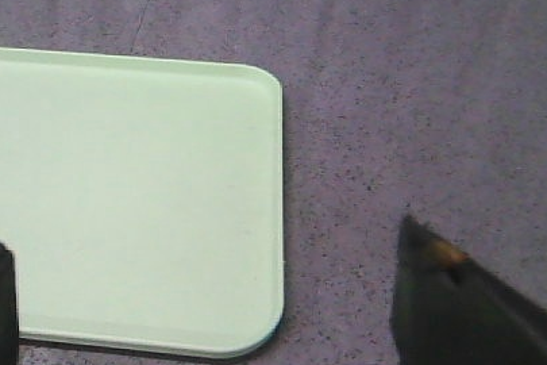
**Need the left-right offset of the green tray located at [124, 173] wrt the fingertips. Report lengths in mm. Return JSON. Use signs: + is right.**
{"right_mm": -47}

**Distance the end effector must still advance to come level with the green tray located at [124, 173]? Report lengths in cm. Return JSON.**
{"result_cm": 30.0}

